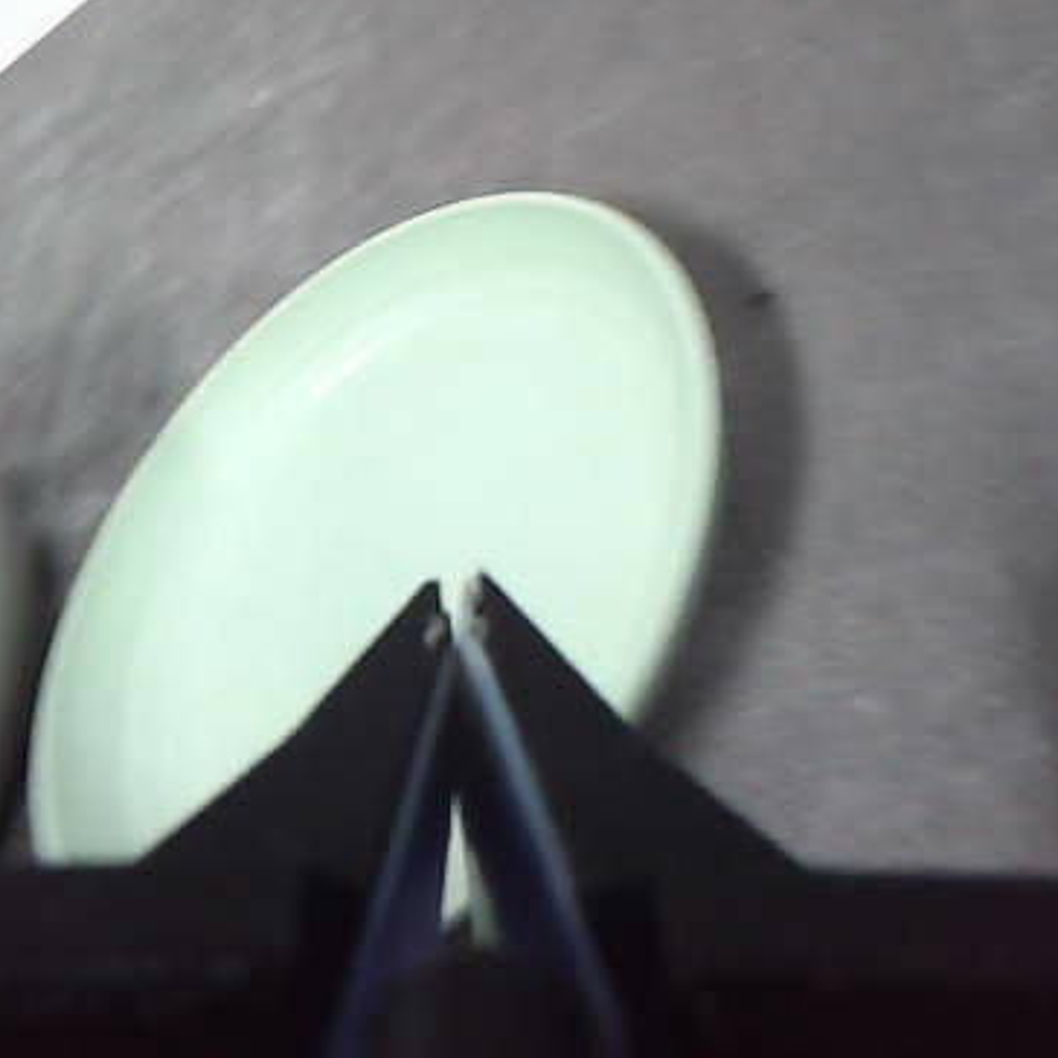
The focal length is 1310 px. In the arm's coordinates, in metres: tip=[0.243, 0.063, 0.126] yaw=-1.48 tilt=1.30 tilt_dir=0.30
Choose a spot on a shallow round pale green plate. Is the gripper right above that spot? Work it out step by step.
Shallow round pale green plate: at (483, 393)
Spot straight below the gripper: (903, 1011)
Error right in the image ≈ -0.064 m
Error up in the image ≈ 0.161 m
Image right, in the arm's axes = (cos(yaw), sin(yaw)) = (cos(-1.48), sin(-1.48)) = (0.091, -0.996)
Image up, in the arm's axes = (-sin(yaw), cos(yaw)) = (0.996, 0.091)
Move = error right × image right + error up × image up = -0.064 × (0.091, -0.996) + 0.161 × (0.996, 0.091) = (0.155, 0.078) m
Goal = tip + move = (0.243, 0.063) + (0.155, 0.078) = (0.398, 0.141) m
Length of the move = √(0.155² + 0.078²) = 0.174 m
Lined up (within 0.02 m)? 0.174 ≥ 0.02, so no
